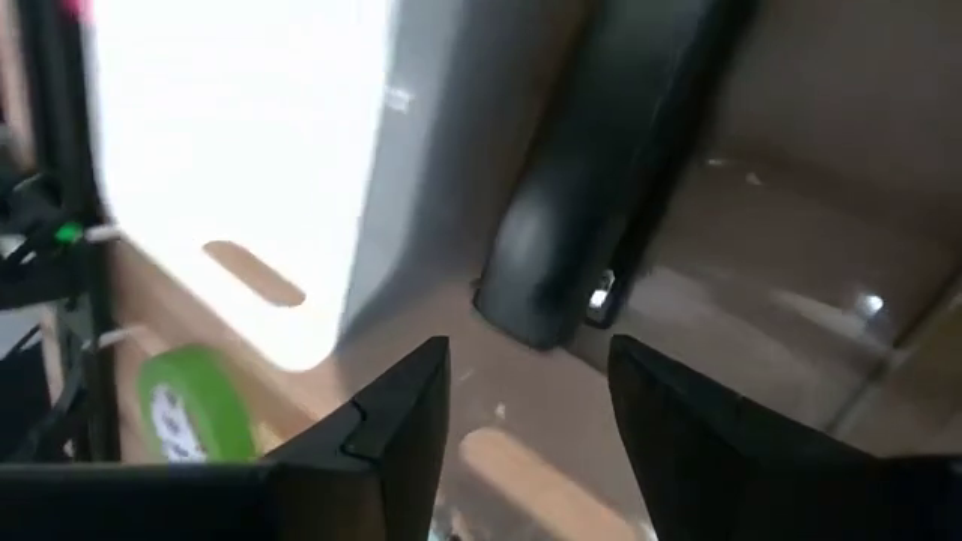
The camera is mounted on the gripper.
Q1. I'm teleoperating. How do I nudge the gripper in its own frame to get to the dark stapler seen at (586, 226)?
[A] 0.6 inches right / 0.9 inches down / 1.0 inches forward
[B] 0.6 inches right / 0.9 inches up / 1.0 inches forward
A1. B

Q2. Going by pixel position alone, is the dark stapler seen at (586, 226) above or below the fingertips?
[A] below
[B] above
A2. B

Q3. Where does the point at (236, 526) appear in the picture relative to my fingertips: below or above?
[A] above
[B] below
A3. B

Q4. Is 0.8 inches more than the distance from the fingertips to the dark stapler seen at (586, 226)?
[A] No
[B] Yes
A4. A

